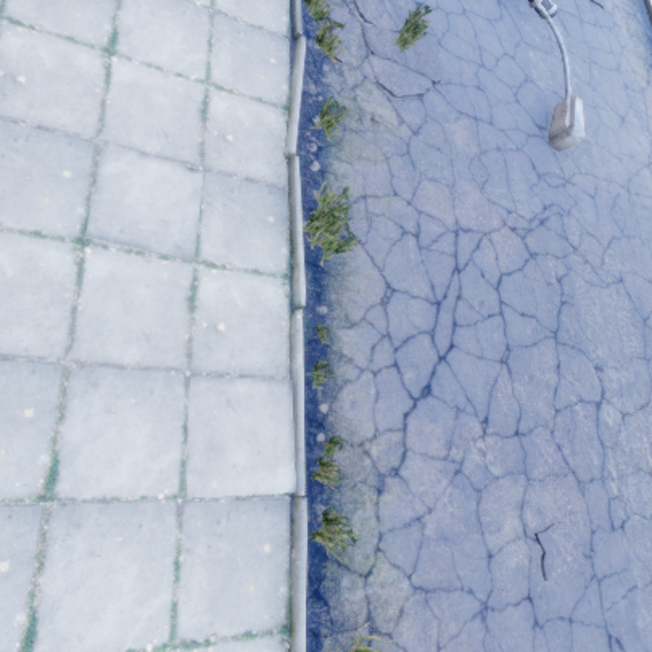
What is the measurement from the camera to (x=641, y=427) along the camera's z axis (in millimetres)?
7855

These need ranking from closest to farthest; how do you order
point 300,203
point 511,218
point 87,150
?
1. point 87,150
2. point 300,203
3. point 511,218

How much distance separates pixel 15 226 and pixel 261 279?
223 cm

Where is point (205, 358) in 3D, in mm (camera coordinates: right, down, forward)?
(-1083, 267, 4513)

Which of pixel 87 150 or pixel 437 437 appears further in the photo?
pixel 437 437

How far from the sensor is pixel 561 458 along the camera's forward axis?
22.4 feet

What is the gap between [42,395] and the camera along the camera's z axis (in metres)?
3.73

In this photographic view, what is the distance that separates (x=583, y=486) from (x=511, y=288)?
2466mm

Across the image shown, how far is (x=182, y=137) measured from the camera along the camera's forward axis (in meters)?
4.77

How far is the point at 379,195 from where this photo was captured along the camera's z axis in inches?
239

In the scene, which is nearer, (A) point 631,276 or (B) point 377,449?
(B) point 377,449

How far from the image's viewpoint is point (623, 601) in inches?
271

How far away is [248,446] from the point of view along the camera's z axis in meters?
4.54

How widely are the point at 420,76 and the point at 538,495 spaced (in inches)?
212

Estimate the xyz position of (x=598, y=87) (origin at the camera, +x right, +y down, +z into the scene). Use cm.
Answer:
(482, -434, 956)

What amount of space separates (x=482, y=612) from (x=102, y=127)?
5.91 meters

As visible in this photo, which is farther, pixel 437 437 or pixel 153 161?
pixel 437 437

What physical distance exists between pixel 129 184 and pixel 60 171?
23.4 inches

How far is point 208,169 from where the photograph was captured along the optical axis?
192 inches

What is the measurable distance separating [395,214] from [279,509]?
11.4 ft

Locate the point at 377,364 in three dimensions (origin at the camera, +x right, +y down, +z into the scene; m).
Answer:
(0.50, 0.36, 5.57)

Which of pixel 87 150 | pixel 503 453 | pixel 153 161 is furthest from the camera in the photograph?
pixel 503 453

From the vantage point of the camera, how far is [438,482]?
5.71m
